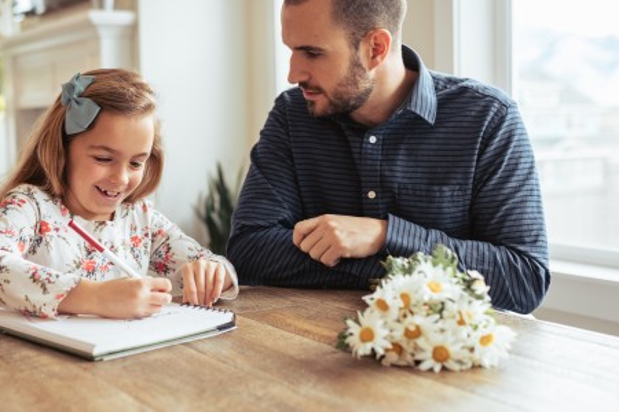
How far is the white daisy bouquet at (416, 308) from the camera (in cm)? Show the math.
Endpoints: (339, 335), (516, 335)
Real size: about 20.1 cm
Size in the image = 516 - 339 = 177 px
Focal length: about 980 px
Depth = focal length * real size / size in the image = 980 * 20.1 / 177 = 111.3 cm
